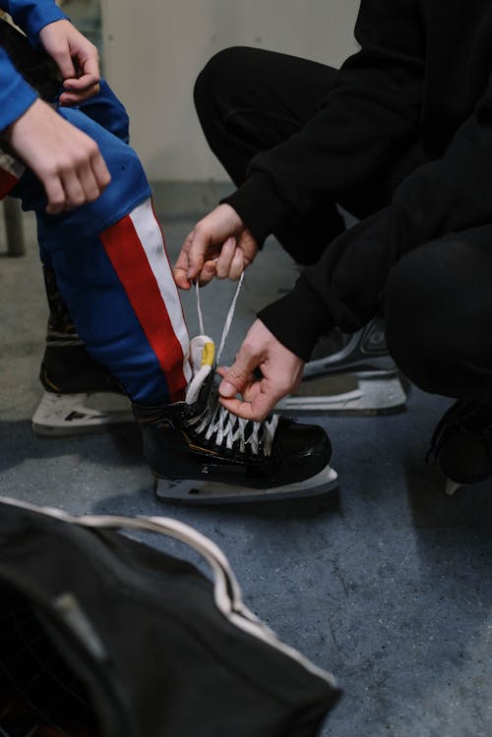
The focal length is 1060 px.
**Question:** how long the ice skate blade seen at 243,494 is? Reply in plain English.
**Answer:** At its longest, the ice skate blade seen at 243,494 measures roughly 0.24 m.

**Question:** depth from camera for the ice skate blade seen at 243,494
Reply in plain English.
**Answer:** Measured from the camera, the ice skate blade seen at 243,494 is 1.42 m away.

